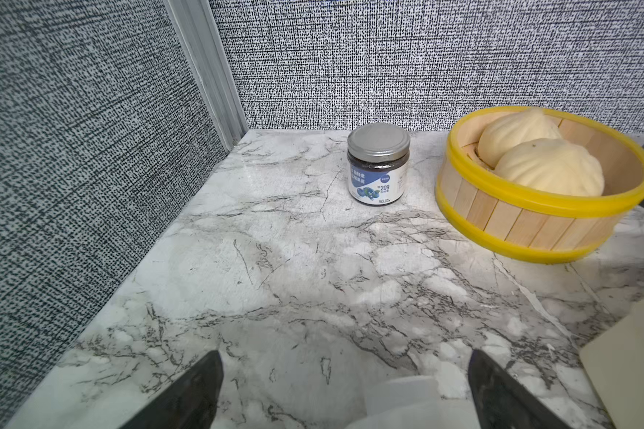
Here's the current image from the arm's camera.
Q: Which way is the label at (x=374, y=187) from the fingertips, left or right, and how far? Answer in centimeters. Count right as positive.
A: 3.7
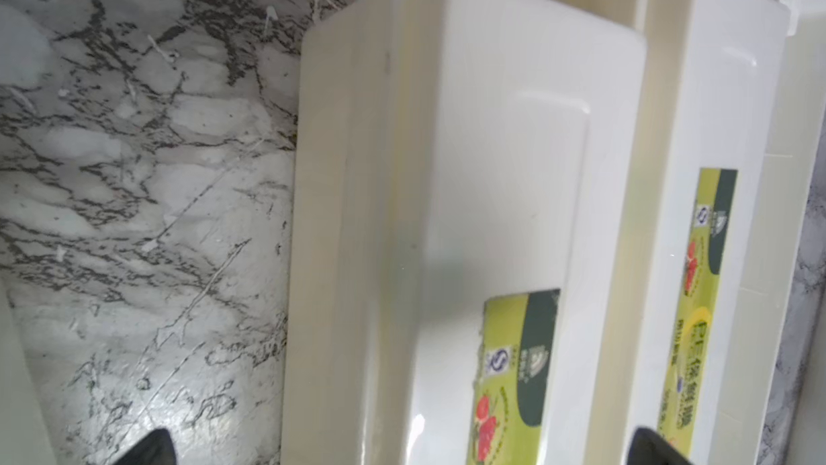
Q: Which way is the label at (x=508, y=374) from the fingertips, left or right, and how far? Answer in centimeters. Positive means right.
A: 3.1
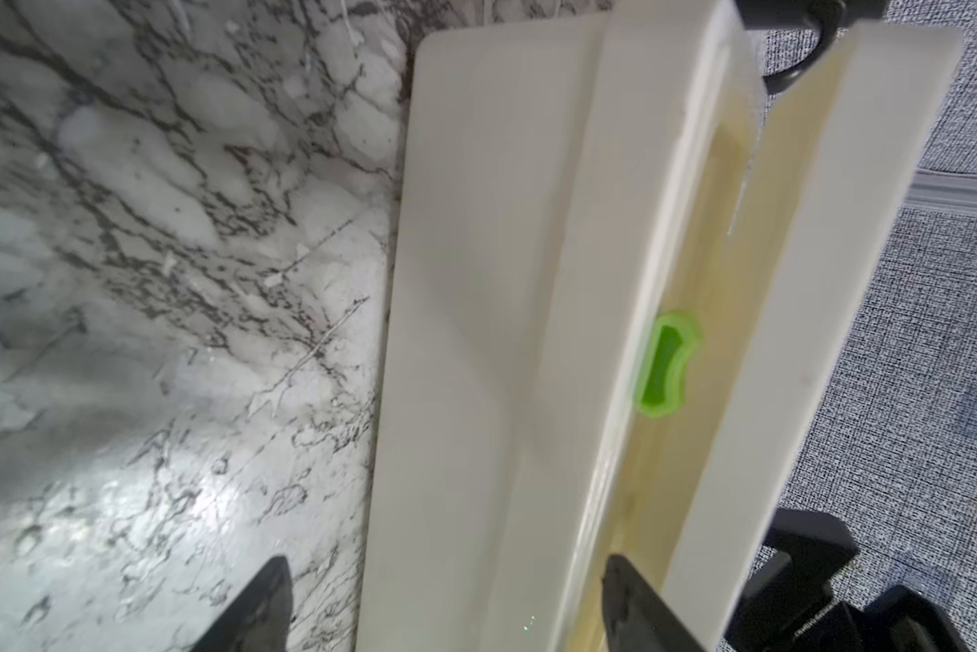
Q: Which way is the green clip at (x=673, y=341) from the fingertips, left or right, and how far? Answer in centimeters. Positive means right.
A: 5.2
